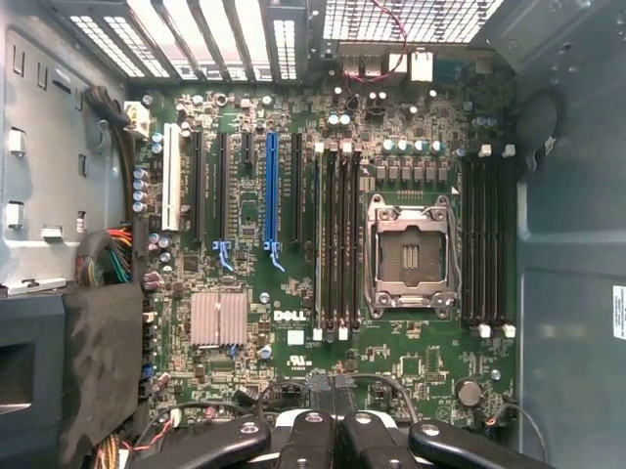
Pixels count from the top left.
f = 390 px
Let's figure out how wide the finned silver heatsink is.
Measured across, the finned silver heatsink comes to 45 mm.
How far are the grey case seen at column 567, row 245 and the green motherboard seen at column 410, row 371 from each other?
Taking depth into account, the grey case and the green motherboard are 155 mm apart.
Which object lies further away from the lens, the processor socket or the grey case?
As for the processor socket and the grey case, the farther away is the processor socket.
